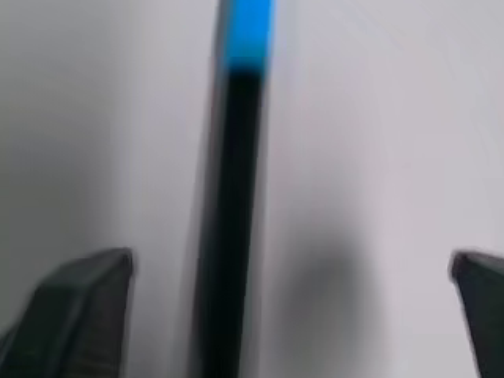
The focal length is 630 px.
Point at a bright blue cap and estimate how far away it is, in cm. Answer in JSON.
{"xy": [249, 5], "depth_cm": 15.1}
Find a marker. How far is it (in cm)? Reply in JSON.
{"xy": [227, 249], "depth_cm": 13.2}
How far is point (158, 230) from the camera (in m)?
0.133
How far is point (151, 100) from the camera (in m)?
0.144
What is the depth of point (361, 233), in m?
0.137
